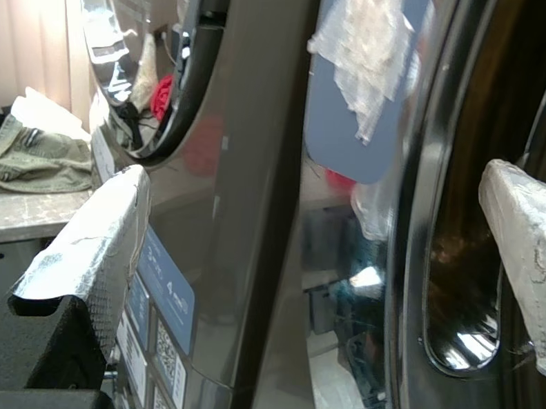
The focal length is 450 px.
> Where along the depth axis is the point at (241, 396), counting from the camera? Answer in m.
0.462
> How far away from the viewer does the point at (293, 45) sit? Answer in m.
0.288
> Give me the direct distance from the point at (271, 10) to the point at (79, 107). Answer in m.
1.240
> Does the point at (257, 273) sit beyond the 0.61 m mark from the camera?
nope
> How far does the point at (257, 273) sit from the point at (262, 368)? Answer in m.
0.089
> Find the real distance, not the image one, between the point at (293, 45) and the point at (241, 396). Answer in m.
0.348
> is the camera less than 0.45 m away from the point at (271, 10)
yep
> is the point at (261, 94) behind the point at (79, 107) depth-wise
nope
